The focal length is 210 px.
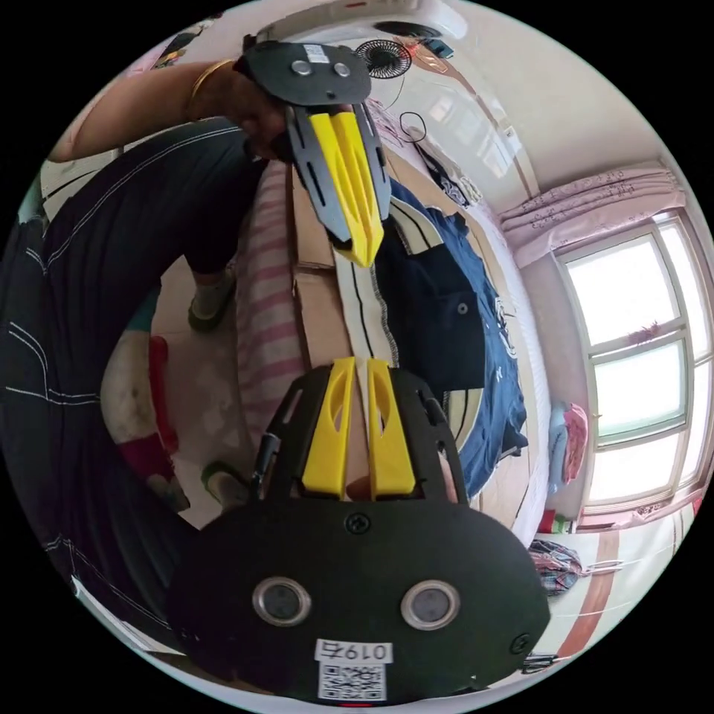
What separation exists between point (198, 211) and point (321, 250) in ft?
0.918

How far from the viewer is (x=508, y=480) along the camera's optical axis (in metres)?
0.458

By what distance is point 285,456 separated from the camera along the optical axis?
2.60 inches

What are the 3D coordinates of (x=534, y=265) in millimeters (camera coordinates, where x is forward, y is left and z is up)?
(1580, -1821, 1006)

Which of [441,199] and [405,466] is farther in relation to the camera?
[441,199]

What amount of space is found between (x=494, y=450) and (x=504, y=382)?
0.751 ft

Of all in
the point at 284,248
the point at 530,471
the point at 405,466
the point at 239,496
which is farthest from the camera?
the point at 530,471

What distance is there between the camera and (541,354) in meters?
1.525

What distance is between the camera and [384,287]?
265 mm

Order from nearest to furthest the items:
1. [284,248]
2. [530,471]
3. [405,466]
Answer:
[405,466]
[284,248]
[530,471]

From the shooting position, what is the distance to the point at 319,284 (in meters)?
0.229

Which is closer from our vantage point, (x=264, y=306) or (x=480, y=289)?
(x=264, y=306)

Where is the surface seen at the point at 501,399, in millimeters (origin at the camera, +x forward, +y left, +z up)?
(465, -370, -97)

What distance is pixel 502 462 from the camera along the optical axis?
0.440 meters

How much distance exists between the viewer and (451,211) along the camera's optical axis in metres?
0.630

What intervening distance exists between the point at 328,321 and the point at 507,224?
252.3cm

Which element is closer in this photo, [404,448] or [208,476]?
[404,448]

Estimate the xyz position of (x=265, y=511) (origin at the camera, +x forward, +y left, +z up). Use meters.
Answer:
(0.046, 0.026, -0.041)

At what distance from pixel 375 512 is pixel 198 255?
572mm

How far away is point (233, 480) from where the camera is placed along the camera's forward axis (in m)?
0.572

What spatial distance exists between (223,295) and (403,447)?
80.9cm

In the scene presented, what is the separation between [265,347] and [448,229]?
54.6 centimetres

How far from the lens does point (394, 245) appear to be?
0.274 metres
